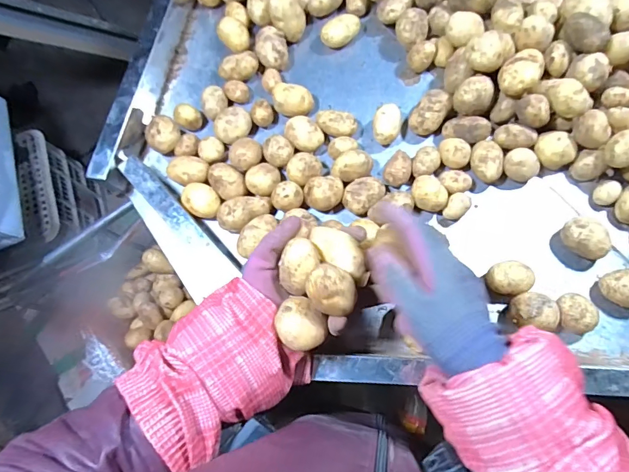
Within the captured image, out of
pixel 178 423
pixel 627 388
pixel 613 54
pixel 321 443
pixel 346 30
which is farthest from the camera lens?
pixel 346 30

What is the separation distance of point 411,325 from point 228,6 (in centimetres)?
50.8

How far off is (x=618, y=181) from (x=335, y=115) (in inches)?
13.54

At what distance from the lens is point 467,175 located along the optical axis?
1.564 feet

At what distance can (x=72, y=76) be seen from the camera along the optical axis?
1533 mm

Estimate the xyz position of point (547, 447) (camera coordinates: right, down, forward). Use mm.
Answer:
(142, 128, 250)

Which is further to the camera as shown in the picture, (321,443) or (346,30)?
(346,30)

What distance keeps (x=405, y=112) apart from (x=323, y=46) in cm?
15.9

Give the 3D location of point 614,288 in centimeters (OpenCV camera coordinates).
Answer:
(31.3, 5.4, 41.9)

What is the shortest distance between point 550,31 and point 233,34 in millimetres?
397

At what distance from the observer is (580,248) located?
43.5cm

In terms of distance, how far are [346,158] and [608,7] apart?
341 mm

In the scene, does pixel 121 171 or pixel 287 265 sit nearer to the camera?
pixel 287 265

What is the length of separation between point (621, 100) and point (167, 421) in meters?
0.562

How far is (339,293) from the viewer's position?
33.6 cm

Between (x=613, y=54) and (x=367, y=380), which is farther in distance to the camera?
(x=613, y=54)

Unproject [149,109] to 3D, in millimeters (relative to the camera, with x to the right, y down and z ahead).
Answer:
(-233, -180, 590)

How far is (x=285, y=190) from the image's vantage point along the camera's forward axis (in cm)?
47.8

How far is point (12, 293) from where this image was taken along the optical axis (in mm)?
1276

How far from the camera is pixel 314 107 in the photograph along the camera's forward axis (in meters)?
0.551

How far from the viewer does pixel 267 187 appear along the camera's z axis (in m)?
0.492

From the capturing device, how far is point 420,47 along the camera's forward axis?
0.506m

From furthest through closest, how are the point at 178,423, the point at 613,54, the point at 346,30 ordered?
1. the point at 346,30
2. the point at 613,54
3. the point at 178,423
